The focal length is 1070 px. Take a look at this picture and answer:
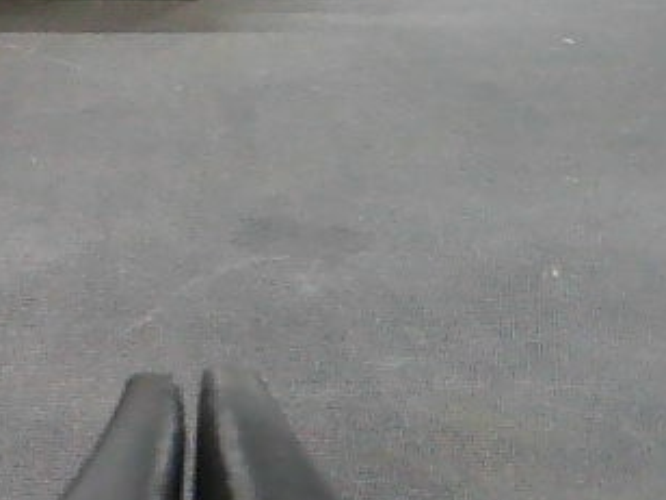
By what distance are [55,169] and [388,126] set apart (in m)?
0.22

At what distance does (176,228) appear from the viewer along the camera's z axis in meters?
0.55

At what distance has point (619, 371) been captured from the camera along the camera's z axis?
46.3 cm

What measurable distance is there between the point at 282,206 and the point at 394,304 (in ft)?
0.37

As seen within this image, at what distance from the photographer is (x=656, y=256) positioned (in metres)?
0.56

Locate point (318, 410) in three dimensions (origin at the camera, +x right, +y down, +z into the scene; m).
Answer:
(-0.006, 0.062, 0.422)

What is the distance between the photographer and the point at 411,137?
689 mm

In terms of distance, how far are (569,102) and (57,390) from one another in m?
0.47

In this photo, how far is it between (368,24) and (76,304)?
0.52 m

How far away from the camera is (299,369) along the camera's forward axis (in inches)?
17.55

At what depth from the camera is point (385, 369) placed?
1.479ft

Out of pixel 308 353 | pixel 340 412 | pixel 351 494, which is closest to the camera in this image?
pixel 351 494

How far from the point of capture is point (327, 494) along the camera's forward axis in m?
0.09

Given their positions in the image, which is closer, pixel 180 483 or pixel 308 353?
pixel 180 483

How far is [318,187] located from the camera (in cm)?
60.9

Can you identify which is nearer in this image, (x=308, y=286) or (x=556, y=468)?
(x=556, y=468)

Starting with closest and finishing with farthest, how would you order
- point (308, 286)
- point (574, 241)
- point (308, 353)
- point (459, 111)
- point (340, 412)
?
point (340, 412) → point (308, 353) → point (308, 286) → point (574, 241) → point (459, 111)

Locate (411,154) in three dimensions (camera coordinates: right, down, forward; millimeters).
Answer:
(48, -58, 662)

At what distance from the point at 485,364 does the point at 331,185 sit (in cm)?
18.6

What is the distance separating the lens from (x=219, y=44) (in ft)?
2.79

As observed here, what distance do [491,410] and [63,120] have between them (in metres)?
0.37

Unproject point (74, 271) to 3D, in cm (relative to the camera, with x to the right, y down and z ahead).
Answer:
(-12.3, 1.1, 50.3)

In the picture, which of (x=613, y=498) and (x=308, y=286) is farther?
(x=308, y=286)
